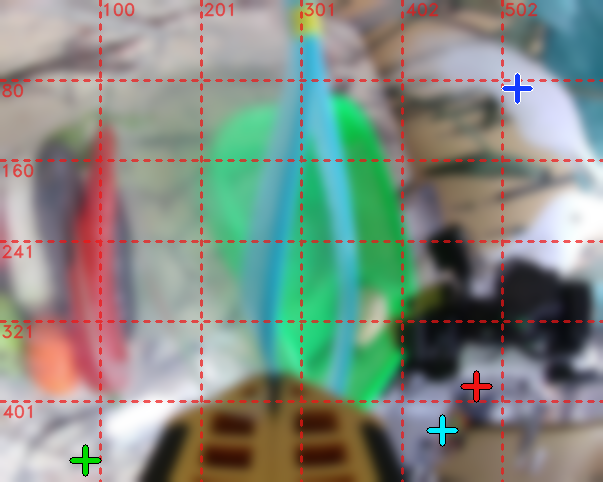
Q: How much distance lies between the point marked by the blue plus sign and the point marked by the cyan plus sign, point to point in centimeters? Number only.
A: 135
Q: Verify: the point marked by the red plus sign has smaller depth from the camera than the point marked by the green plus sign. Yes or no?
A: No
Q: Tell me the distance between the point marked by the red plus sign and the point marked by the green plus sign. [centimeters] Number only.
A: 154
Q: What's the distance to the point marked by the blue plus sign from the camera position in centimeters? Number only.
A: 47
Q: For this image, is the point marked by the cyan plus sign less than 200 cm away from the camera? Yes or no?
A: Yes
